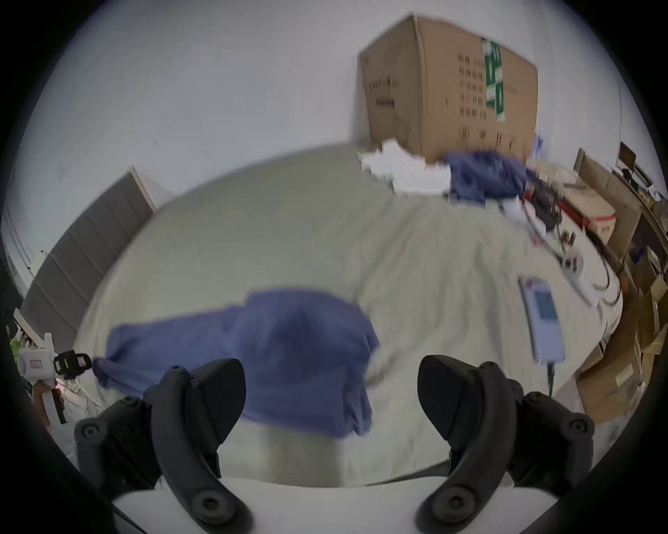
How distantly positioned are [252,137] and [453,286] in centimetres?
114.5

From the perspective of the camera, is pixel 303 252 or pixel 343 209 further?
pixel 343 209

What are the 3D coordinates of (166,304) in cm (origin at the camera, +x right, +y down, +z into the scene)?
(-37.8, 8.4, 33.6)

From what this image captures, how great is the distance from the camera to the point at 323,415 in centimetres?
16.9

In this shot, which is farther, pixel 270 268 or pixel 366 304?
pixel 270 268

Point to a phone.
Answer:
(541, 318)

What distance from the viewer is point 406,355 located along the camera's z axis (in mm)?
218

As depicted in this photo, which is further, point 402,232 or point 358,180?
point 358,180

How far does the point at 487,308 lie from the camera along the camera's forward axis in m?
0.234

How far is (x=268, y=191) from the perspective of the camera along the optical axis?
0.616 meters

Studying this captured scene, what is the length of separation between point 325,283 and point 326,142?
96.4 centimetres

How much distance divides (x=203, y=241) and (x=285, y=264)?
30.9 cm

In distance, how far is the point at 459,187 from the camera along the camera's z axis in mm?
420

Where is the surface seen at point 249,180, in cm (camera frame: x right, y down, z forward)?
(-36.3, -37.4, 75.1)

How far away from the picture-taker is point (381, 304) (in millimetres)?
274

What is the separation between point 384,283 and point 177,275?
1.582 feet

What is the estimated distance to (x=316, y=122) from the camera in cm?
86.9

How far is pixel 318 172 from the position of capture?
660 millimetres
